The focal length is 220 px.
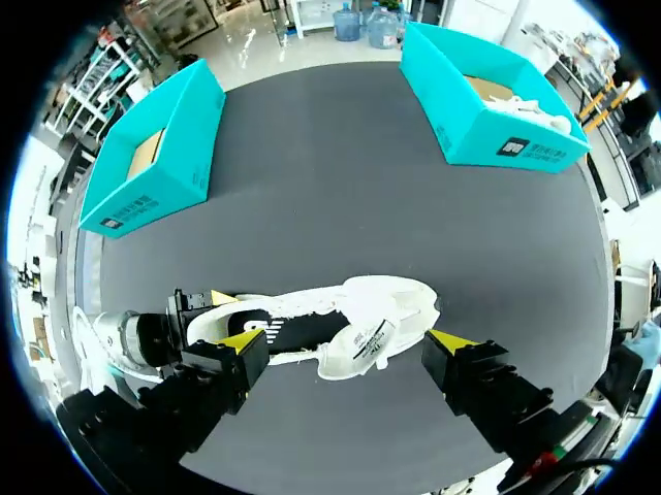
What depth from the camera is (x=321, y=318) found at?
281 millimetres

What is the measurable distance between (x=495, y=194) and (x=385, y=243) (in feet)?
0.742

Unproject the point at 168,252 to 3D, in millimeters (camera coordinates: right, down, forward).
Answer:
(-331, -3, 304)

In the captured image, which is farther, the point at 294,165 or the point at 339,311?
the point at 294,165

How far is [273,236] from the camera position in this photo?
30.3cm

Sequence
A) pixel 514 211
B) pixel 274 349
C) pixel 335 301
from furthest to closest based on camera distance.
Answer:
pixel 514 211 → pixel 274 349 → pixel 335 301

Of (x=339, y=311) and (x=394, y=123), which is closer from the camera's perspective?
(x=339, y=311)

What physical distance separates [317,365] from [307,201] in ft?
0.775

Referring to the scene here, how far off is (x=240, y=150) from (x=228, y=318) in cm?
29.1

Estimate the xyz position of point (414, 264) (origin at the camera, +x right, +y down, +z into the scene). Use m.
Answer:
(0.094, 0.015, 0.292)

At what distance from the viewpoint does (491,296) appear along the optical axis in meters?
0.281

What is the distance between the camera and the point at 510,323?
0.273m

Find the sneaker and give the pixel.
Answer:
(310,310)

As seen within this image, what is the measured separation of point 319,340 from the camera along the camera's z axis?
10.92 inches

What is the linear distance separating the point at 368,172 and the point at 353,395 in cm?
33.2

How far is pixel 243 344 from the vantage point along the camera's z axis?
0.266 ft

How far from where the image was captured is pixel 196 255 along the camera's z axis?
30.1 centimetres

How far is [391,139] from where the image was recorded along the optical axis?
32.4 cm
